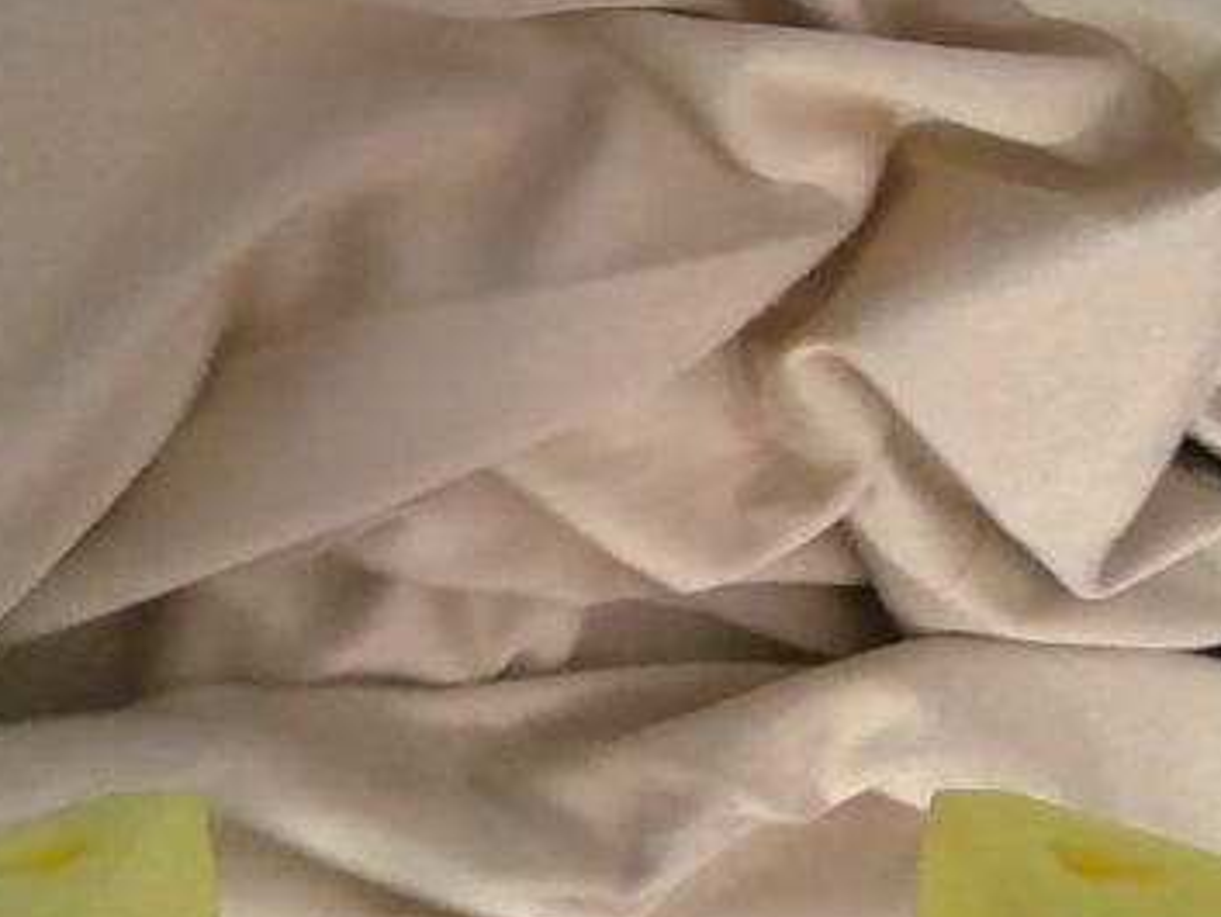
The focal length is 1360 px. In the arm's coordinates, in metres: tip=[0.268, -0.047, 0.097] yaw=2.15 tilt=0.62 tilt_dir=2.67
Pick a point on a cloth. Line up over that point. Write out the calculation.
Cloth: pixel (541, 216)
Spot straight below the gripper: (215, 572)
Gap right in the picture ≈ 0.041 m
Gap up in the picture ≈ 0.040 m
Picture right, in the arm's axes = (cos(yaw), sin(yaw)) = (cos(2.15), sin(2.15)) = (-0.547, 0.837)
Picture up, in the arm's axes = (-sin(yaw), cos(yaw)) = (-0.837, -0.547)
Move = gap right × picture right + gap up × picture up = 0.041 × (-0.547, 0.837) + 0.040 × (-0.837, -0.547) = (-0.056, 0.012) m
Target = tip + move = (0.268, -0.047) + (-0.056, 0.012) = (0.212, -0.035) m
Distance to move = √((-0.056)² + 0.012²) = 0.057 m
Already lined up (within 0.02 m)? 0.057 ≥ 0.02, so no
